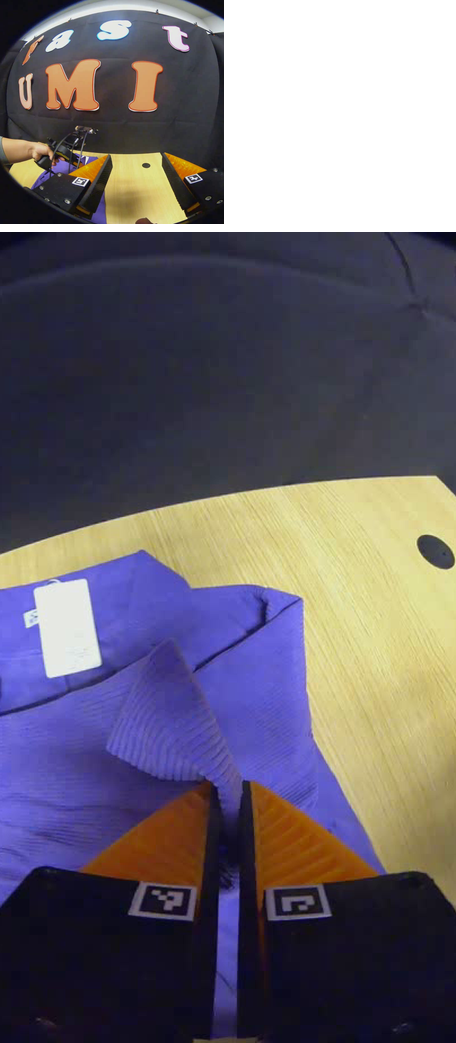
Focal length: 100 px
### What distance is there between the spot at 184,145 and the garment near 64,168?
89.3 centimeters

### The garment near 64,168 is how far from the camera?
48.3 centimeters

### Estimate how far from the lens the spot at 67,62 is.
46.2 centimeters

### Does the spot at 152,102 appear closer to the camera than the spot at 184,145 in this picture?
yes

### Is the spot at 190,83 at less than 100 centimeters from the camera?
yes

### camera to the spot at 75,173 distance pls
8.9 centimeters

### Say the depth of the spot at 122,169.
52.0 centimeters

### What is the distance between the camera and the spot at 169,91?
48.2 centimeters

